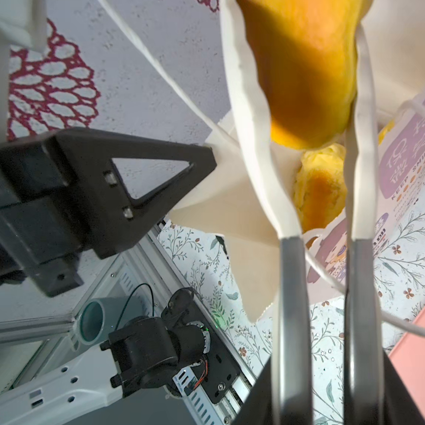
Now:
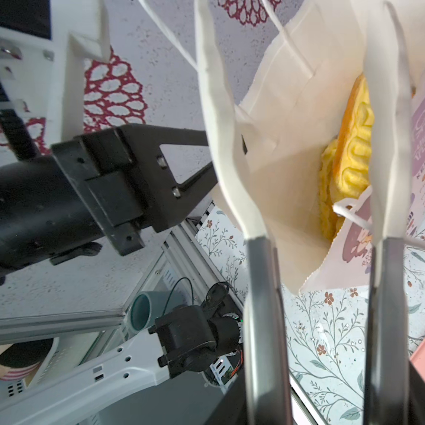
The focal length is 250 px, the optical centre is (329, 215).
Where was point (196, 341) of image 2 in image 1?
[155, 358]
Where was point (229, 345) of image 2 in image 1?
[192, 356]
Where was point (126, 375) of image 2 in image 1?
[71, 399]
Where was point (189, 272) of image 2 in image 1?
[150, 276]
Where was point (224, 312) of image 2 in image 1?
[187, 320]
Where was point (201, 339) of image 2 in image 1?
[161, 355]
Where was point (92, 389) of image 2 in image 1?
[29, 417]
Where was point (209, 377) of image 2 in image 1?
[171, 388]
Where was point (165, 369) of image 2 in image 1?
[118, 389]
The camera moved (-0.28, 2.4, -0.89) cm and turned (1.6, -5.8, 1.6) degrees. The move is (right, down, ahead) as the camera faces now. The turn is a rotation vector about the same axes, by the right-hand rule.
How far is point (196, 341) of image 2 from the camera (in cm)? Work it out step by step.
Match in image 1: (155, 358)
Lens distortion: small, but non-square pixels can throw off triangulation
Depth by eye ≈ 36.0 cm
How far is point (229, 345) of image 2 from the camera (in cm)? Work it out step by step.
Match in image 1: (192, 356)
Lens distortion: small, but non-square pixels can throw off triangulation
Depth by eye ≈ 44.2 cm
